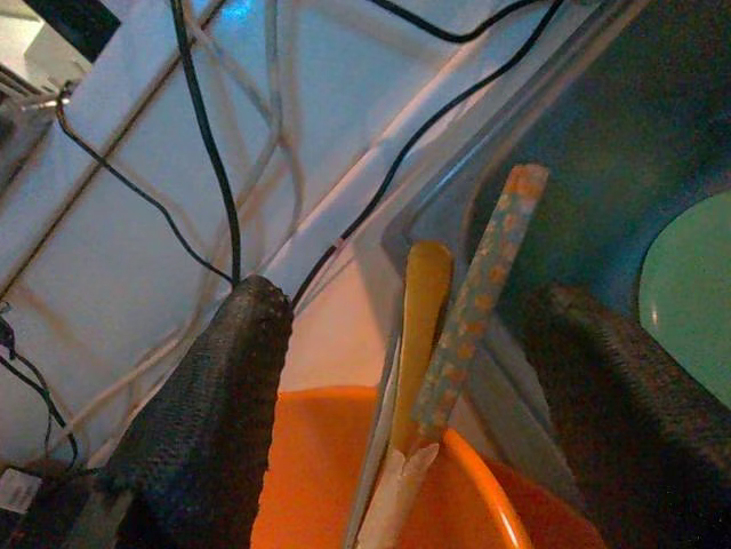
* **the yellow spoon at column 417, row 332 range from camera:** 12cm
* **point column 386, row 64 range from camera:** 38cm
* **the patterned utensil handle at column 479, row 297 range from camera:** 11cm
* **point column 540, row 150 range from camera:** 33cm
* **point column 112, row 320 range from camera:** 44cm
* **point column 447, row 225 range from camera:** 33cm
